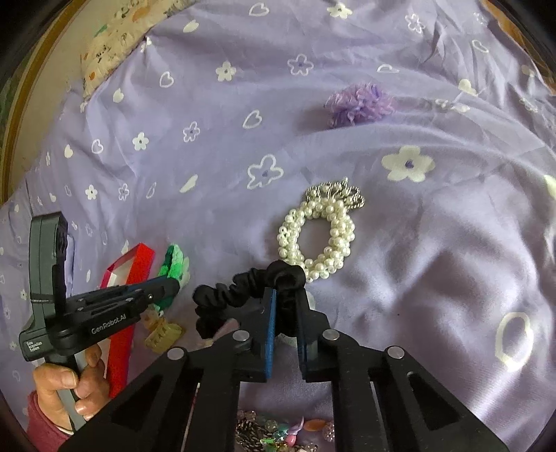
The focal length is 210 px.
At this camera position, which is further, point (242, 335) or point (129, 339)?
point (129, 339)

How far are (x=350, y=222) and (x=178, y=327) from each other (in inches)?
6.64

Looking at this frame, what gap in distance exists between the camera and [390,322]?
99 mm

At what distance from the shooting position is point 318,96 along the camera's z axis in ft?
0.841

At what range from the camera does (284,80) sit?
29.6 centimetres

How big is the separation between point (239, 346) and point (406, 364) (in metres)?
0.062

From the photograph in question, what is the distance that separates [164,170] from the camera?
0.366 metres

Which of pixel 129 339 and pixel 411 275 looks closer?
pixel 411 275

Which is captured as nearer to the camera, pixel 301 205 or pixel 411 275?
pixel 411 275

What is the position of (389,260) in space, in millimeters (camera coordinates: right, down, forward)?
(63, 13, 114)

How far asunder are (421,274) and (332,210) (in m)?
0.073

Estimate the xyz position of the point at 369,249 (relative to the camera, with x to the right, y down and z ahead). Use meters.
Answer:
(0.054, 0.006, 0.124)

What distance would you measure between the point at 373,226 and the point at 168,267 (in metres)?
0.213

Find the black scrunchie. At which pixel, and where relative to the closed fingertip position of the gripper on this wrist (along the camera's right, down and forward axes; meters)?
(243, 289), offset (-0.027, -0.003, 0.009)

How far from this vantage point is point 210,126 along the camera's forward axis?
34.5 cm

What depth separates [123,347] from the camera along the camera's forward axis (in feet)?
0.600

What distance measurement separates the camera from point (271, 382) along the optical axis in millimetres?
110

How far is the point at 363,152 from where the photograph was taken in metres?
0.170
